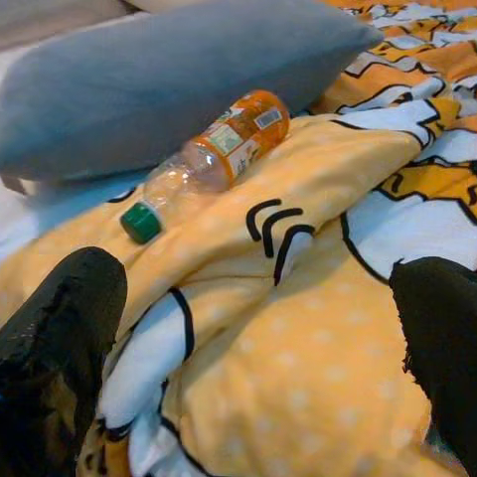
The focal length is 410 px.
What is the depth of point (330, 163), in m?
0.330
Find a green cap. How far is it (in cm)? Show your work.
Pixel: (142, 224)
Opposite edges: (130, 209), (153, 237)
Span in the image = √((153 - 130)² + (237 - 209)²) = 36 px
True span ≈ 3.0 cm
Distance = focal length × true span / span in the image = 410 × 3.0 / 36 = 34.2 cm
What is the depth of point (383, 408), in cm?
24.0
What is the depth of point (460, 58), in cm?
64.4
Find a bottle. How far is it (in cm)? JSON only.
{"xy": [204, 169], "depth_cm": 36.0}
